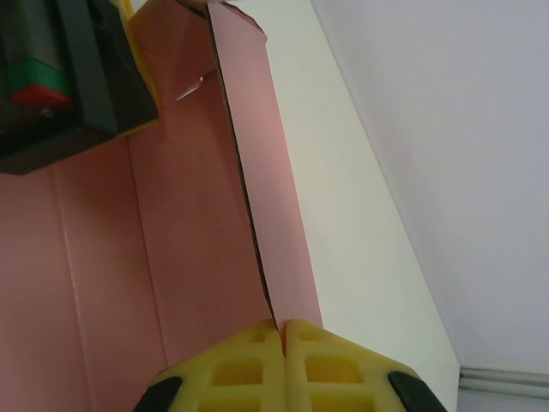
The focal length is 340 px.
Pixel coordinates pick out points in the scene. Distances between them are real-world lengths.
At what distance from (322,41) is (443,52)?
5.38 inches

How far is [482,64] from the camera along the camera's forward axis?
14.10 inches

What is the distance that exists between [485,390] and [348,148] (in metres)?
0.493

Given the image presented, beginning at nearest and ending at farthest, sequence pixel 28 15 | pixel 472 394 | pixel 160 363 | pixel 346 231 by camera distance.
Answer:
pixel 28 15 < pixel 160 363 < pixel 346 231 < pixel 472 394

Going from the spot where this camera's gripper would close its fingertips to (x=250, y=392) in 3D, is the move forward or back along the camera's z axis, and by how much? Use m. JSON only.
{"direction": "back", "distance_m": 0.034}

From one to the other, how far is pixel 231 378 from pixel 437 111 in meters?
0.416

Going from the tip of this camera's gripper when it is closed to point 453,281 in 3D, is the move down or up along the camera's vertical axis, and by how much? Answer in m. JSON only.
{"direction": "down", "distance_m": 0.079}

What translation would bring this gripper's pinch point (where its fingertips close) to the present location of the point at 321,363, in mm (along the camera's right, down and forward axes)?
(9, -2, -22)

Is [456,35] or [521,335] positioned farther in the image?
[521,335]

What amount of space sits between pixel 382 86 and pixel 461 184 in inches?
6.35

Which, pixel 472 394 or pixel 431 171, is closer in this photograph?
pixel 431 171

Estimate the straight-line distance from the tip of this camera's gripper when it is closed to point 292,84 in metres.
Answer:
0.281

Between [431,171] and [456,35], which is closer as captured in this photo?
[456,35]

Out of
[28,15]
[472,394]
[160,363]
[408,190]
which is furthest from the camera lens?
[472,394]

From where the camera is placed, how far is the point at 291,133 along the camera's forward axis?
1.009 ft

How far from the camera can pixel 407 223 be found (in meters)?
0.493

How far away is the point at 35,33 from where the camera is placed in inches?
2.49

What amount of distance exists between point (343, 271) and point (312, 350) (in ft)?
0.887

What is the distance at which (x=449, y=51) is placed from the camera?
1.209 ft

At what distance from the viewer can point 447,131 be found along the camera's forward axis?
407mm

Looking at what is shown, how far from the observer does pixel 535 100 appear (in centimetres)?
34.6

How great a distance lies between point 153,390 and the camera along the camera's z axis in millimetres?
60

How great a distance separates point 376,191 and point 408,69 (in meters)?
0.151

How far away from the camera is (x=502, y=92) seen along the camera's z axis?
14.11 inches

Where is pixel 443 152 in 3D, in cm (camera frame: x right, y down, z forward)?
(21.1, -6.8, 42.1)

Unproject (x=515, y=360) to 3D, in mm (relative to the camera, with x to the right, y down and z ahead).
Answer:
(367, 236, 508)

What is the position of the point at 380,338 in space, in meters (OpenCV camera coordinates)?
(0.116, 0.147, 0.370)
